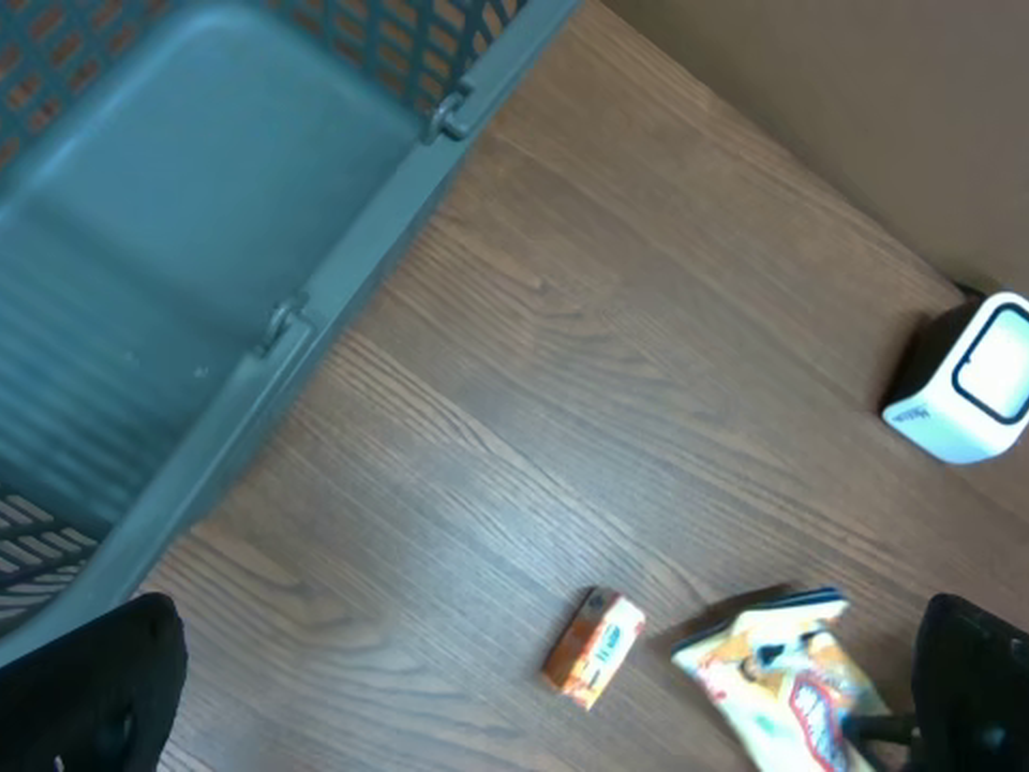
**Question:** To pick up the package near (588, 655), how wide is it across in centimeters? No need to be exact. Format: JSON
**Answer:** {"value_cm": 4}

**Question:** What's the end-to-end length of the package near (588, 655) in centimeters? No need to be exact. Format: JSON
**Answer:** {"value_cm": 7}

